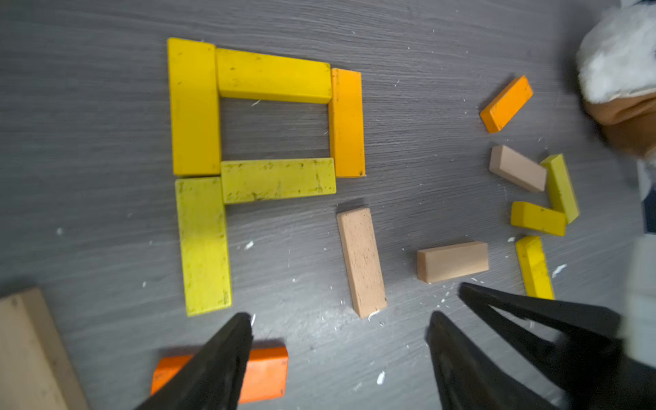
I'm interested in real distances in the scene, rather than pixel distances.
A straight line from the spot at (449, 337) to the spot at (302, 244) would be 0.141 m long.
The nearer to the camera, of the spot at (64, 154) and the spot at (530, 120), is the spot at (64, 154).
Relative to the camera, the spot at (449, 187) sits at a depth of 0.263 m.
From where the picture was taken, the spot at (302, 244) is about 0.201 m away.
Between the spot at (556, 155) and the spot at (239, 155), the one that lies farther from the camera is the spot at (556, 155).
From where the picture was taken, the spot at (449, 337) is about 0.078 m away.
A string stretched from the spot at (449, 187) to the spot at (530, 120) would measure 0.180 m.
